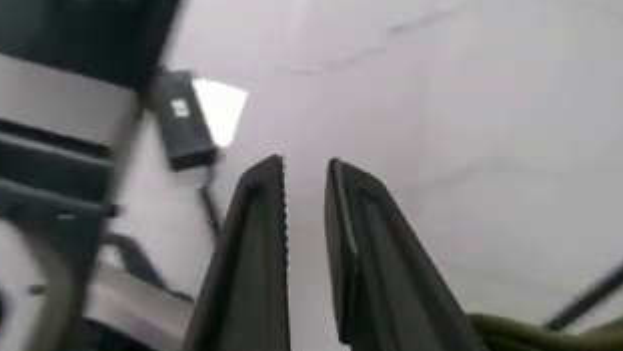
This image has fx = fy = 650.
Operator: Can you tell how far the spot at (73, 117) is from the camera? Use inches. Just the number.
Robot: 16.7
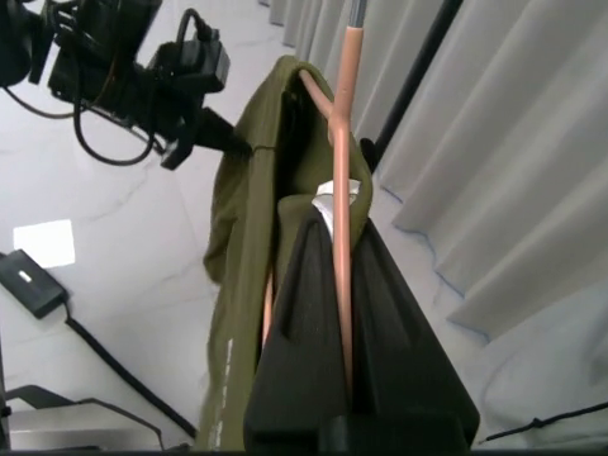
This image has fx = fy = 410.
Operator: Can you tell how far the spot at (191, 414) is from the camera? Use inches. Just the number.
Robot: 41.9
